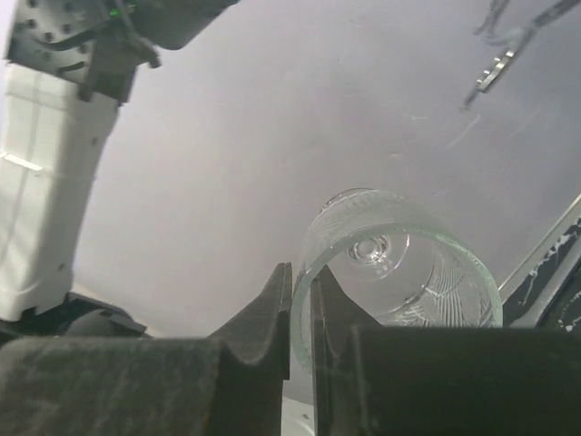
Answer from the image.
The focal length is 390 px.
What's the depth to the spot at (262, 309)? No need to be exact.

0.10 m

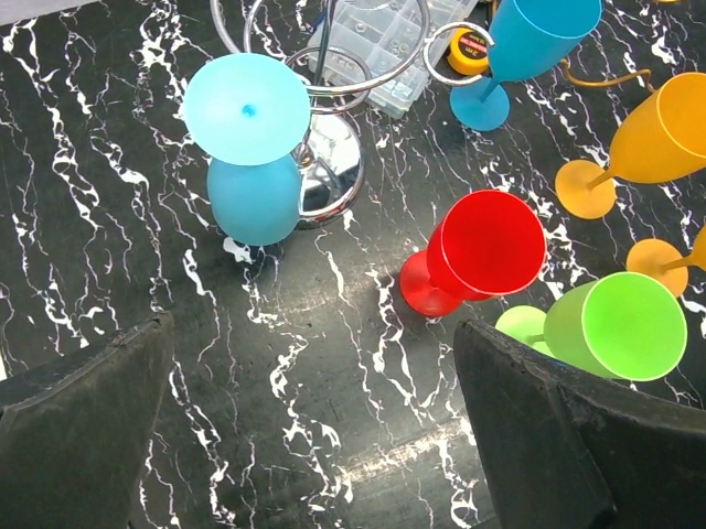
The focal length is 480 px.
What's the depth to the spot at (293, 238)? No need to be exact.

0.52 m

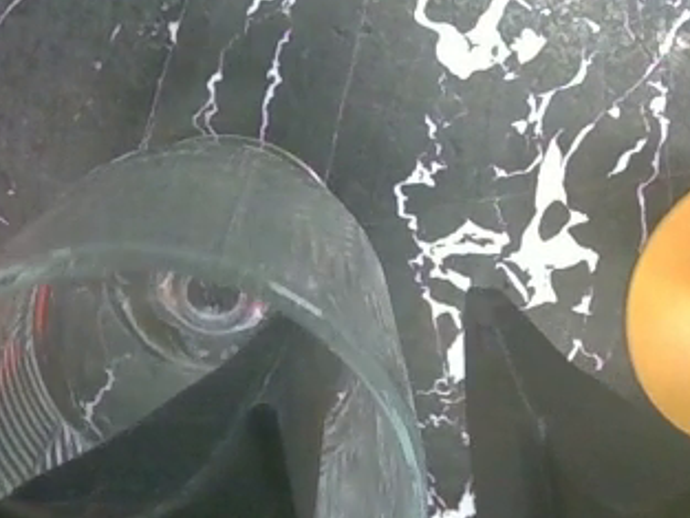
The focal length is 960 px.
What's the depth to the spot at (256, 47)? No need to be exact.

0.21 m

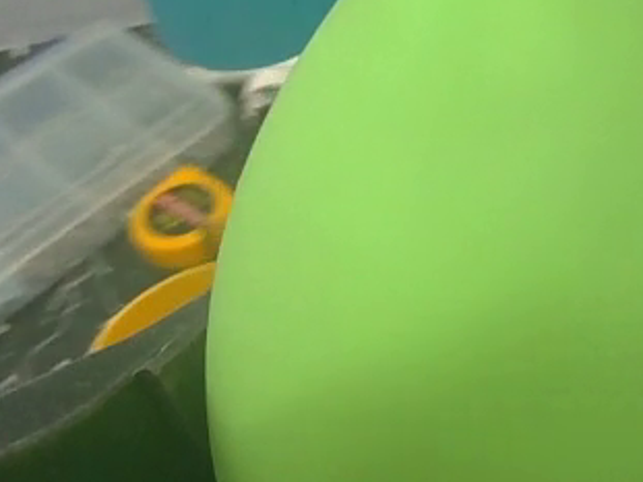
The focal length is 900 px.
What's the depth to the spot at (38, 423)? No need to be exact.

0.09 m

